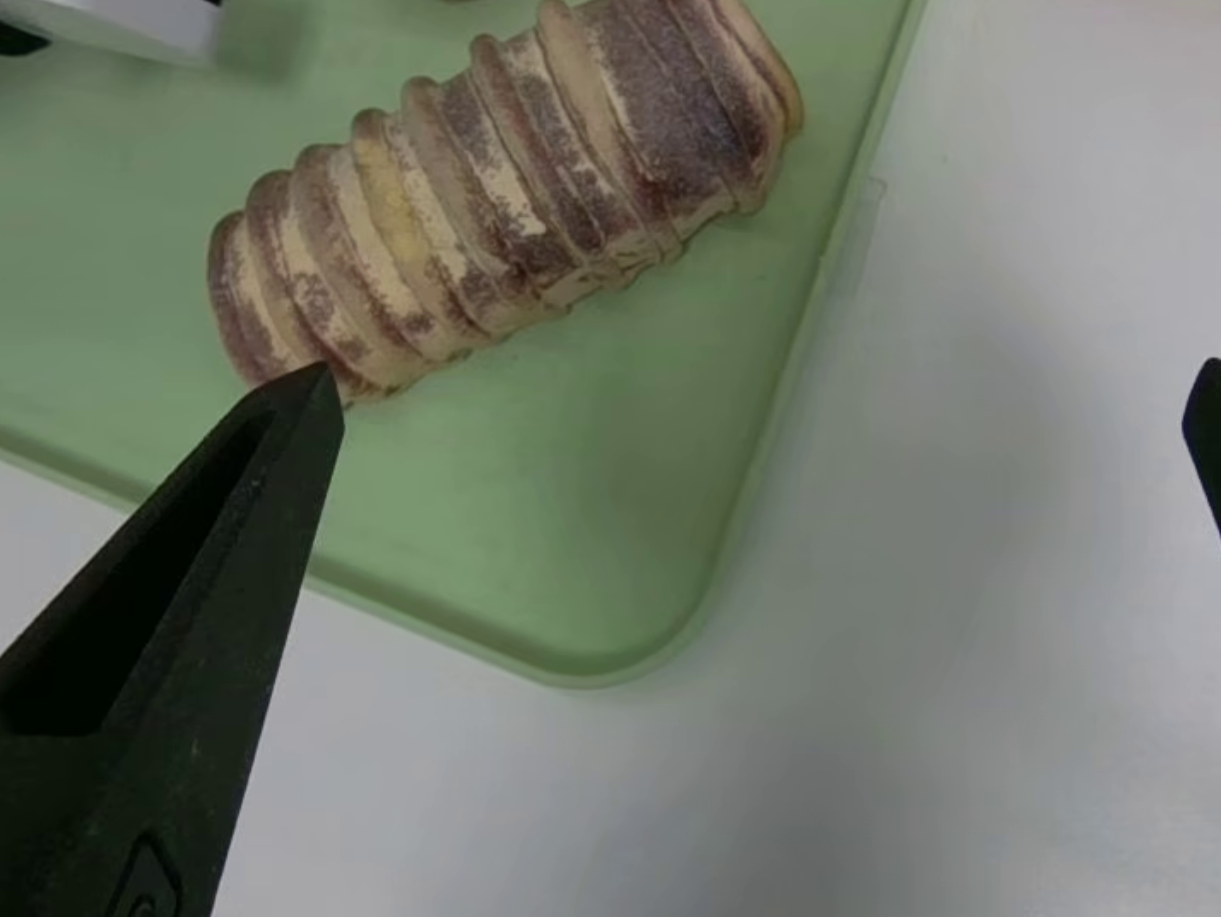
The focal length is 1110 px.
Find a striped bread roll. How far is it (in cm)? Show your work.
Location: (544, 170)
Endpoints: (226, 349), (766, 39)
Size in the image = √((766 − 226)² + (349 − 39)²) = 623 px
Physical size ≈ 14.8 cm
Depth = focal length × physical size ÷ size in the image = 1110 × 14.8 ÷ 623 = 26.4 cm
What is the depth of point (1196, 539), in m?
0.236
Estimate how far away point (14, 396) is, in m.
0.329
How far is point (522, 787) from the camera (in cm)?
26.4
